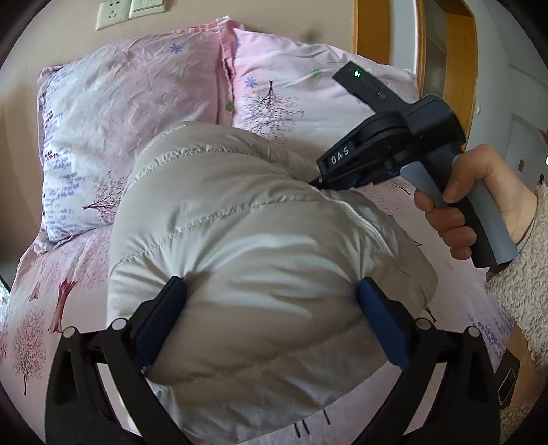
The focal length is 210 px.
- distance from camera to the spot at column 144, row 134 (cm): 28.5
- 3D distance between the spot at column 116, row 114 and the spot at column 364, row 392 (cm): 51.7
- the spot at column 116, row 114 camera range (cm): 25.0
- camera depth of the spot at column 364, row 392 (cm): 14.3
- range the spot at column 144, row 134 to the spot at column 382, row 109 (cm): 34.8
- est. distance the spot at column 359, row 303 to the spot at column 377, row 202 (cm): 34.8
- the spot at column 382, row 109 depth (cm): 14.1
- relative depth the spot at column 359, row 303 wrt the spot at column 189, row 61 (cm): -18.2
